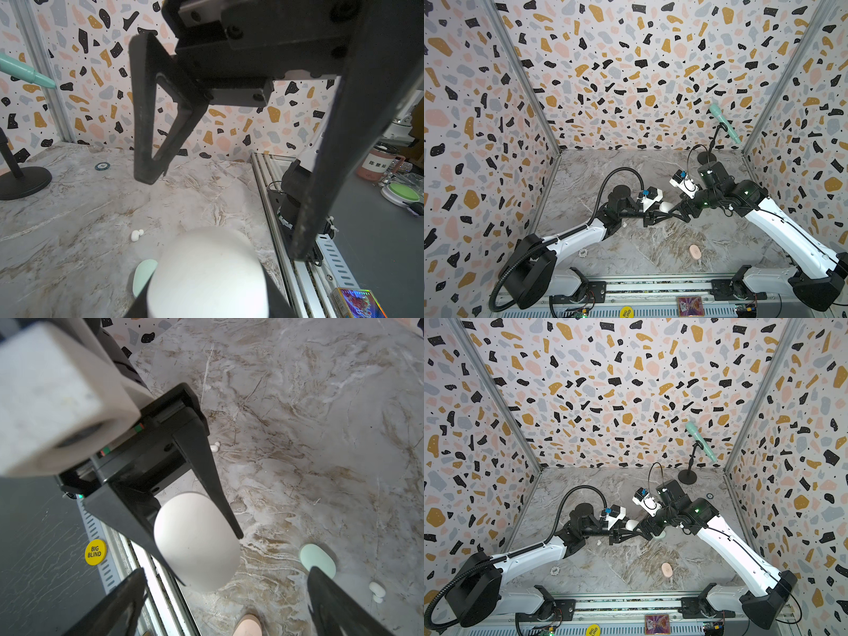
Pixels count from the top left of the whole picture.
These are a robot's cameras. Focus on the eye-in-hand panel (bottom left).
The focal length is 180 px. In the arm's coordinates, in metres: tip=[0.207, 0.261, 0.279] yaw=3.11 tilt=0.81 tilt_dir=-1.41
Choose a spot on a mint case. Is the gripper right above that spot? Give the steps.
Mint case: at (318, 560)
Going straight down, the gripper lands at: (229, 572)
Error right in the picture ≈ 0.111 m
Error up in the picture ≈ -0.015 m (as if seen from straight overhead; perspective puts the point's pixel above the landing spot)
Picture right, in the arm's axes = (cos(yaw), sin(yaw)) = (cos(3.11), sin(3.11)) = (-1.000, 0.032)
Picture up, in the arm's axes = (-sin(yaw), cos(yaw)) = (-0.032, -1.000)
Move = error right × picture right + error up × picture up = 0.111 × (-1.000, 0.032) + (-0.015) × (-0.032, -1.000) = (-0.111, 0.019) m
Goal = tip + move = (0.207, 0.261) + (-0.111, 0.019) = (0.096, 0.280) m
Distance to move = √((-0.111)² + 0.019²) = 0.113 m
Lined up (within 0.02 m)? 0.113 ≥ 0.02, so no
